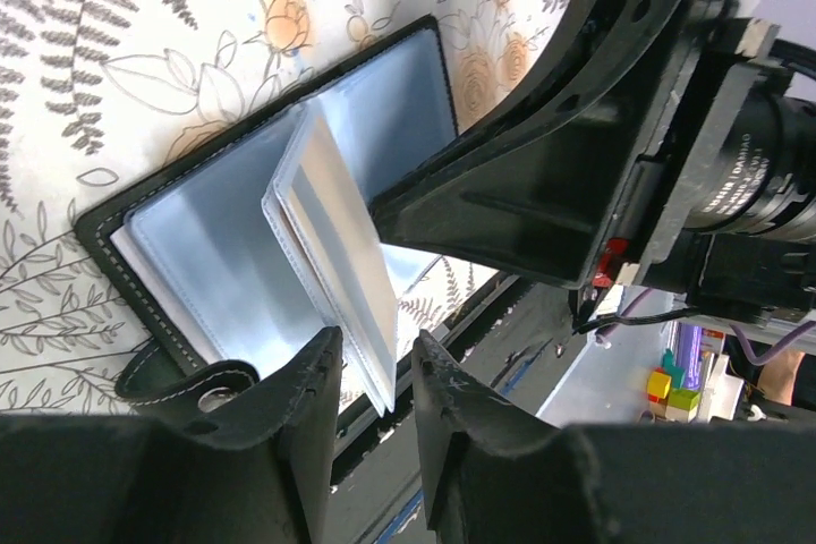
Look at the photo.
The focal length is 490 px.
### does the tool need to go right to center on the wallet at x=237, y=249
Nope.

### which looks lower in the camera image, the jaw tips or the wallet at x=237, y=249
The jaw tips.

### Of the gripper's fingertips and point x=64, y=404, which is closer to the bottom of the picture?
Point x=64, y=404.

